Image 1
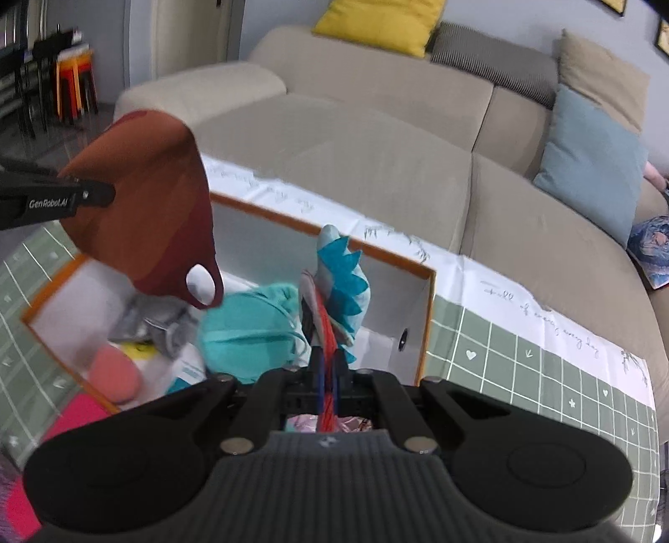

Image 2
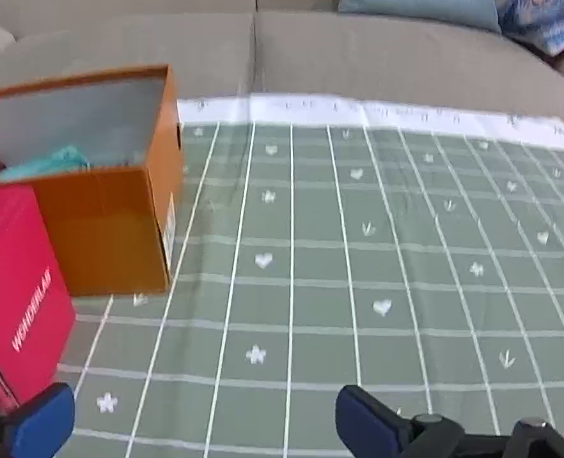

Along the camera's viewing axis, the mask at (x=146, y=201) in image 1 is 199mm out.
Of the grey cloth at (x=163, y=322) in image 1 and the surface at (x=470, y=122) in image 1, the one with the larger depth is the surface at (x=470, y=122) in image 1.
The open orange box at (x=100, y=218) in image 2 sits 305mm from the camera.
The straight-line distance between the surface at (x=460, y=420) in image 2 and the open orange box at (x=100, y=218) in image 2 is 271mm.
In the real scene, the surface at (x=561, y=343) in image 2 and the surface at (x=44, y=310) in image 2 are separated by 380mm, point to point.
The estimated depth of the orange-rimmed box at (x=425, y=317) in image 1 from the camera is 226mm.
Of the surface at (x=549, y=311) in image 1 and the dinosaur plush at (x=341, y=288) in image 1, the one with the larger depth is the surface at (x=549, y=311) in image 1.
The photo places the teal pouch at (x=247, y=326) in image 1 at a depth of 264mm.
